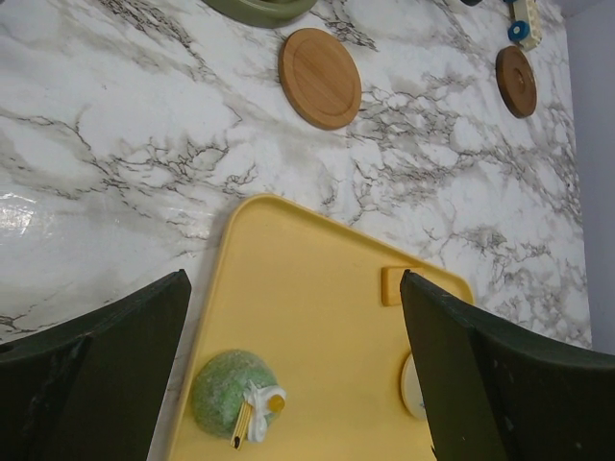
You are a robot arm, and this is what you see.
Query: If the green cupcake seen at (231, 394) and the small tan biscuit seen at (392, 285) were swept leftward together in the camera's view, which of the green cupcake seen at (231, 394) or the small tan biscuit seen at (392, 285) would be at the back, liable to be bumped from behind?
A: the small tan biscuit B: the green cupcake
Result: A
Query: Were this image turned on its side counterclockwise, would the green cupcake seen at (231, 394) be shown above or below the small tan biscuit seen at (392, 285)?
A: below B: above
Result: A
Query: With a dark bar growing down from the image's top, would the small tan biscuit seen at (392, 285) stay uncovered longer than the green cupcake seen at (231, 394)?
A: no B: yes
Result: A
